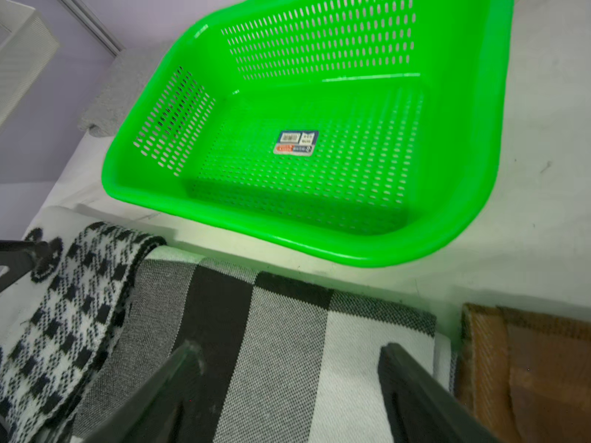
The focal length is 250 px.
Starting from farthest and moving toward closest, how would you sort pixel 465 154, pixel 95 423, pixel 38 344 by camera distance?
pixel 38 344
pixel 95 423
pixel 465 154

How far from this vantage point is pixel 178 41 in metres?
0.348

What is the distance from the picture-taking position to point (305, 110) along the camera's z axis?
340 mm

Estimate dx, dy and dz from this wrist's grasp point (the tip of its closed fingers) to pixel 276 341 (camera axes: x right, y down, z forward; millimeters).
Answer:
(-13, 45, 117)

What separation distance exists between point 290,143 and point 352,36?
0.438 ft

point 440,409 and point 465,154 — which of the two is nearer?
point 440,409

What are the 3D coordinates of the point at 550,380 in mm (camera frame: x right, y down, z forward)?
(139, 81, 142)

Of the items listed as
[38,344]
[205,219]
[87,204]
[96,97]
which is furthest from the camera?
[96,97]

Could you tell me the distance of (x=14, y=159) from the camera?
1.719 feet

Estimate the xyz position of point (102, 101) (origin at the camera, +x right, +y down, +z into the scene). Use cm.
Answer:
(-41.7, -24.1, 51.5)

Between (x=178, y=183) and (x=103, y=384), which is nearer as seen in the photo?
(x=103, y=384)

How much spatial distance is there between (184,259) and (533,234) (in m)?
0.321

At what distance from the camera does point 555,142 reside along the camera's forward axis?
0.704ft

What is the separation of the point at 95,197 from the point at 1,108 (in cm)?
21.0

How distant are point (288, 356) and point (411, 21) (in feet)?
1.074

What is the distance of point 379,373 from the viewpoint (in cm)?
10.2

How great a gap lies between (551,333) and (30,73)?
0.792m

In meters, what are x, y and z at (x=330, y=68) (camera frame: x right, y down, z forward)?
(0.046, -0.190, 0.330)

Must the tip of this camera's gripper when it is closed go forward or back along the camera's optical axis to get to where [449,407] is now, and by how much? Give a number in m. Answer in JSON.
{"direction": "back", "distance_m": 0.031}

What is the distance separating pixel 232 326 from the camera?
0.231m

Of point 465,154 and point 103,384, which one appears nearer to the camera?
point 465,154

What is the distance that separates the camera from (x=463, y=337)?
0.179m

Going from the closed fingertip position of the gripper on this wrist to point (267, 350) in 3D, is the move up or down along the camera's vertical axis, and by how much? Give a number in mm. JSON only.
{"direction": "down", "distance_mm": 53}

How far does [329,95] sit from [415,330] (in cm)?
27.9

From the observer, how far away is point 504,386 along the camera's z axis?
15.0 centimetres

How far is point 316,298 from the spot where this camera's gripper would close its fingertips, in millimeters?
117

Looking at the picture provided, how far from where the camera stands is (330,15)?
0.920ft
